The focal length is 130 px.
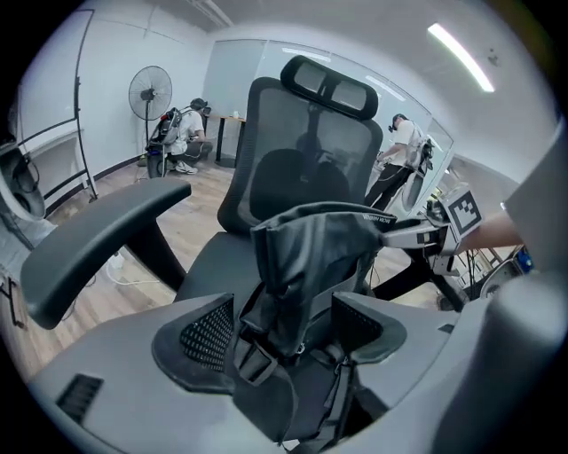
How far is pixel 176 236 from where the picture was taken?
2.538 feet

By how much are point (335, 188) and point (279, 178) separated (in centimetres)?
18.9

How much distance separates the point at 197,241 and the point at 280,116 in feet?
2.803

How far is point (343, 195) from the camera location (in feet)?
1.412

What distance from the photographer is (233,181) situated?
1.158 ft

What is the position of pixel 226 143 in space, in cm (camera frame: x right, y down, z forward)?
(-119.0, -169.2, 237.0)

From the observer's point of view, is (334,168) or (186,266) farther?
(186,266)

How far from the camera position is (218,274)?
272 mm

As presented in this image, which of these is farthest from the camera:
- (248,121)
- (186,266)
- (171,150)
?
(171,150)

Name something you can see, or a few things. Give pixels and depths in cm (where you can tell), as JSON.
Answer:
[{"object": "standing fan", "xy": [149, 93]}, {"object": "seated person", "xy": [184, 133], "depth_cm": 112.2}, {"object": "black fabric", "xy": [302, 266]}]

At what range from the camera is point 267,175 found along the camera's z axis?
1.229ft

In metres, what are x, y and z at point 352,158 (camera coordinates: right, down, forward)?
(0.240, -0.238, 0.415)

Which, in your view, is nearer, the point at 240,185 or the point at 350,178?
the point at 240,185

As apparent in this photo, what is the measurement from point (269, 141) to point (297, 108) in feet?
0.536

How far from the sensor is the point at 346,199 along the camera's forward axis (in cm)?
43.3

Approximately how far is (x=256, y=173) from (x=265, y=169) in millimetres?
28

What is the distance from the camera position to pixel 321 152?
397mm

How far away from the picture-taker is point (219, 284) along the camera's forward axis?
255 mm
